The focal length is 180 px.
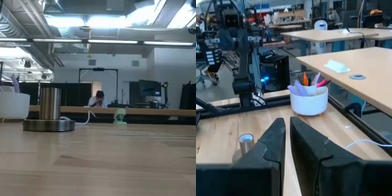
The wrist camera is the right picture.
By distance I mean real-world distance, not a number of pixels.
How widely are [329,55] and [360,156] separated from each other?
3.325ft

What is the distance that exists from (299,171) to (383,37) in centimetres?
276.4

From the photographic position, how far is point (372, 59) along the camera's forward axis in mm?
1197

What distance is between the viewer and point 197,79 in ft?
11.41

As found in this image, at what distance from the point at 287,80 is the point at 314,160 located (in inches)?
125.48

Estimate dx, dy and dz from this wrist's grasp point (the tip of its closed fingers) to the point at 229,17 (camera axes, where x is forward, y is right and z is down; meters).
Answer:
(0.397, -0.189, -0.260)

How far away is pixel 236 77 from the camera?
2.345 ft

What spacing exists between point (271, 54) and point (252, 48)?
104.63 inches

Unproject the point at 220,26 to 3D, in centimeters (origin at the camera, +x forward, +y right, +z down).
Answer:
(52.4, -22.9, -22.4)

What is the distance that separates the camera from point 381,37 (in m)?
2.48

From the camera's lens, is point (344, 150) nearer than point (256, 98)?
Yes

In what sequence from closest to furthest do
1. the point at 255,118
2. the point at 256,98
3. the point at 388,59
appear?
1. the point at 255,118
2. the point at 256,98
3. the point at 388,59

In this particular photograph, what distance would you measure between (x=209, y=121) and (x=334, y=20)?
12.678 ft

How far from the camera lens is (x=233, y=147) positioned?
552 mm

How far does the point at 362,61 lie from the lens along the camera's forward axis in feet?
3.80

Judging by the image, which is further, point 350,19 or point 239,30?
point 350,19

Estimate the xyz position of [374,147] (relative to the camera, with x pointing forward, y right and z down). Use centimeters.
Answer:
(53.7, 22.7, 14.2)

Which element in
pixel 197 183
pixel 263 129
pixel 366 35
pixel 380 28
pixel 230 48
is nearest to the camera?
pixel 197 183

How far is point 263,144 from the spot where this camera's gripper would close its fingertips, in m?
0.04

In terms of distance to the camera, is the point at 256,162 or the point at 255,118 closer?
the point at 256,162

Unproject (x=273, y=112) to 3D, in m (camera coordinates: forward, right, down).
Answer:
(0.765, -0.092, 0.063)

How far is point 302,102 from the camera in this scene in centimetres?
67.2

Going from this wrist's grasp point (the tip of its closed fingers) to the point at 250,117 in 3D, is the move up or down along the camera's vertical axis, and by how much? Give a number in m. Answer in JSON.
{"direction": "down", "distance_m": 0.065}

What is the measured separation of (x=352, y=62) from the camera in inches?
45.80

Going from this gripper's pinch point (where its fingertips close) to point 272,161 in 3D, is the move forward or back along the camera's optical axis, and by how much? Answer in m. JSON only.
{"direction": "back", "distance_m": 0.051}

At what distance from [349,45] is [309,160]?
3349mm

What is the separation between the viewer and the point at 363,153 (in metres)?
0.52
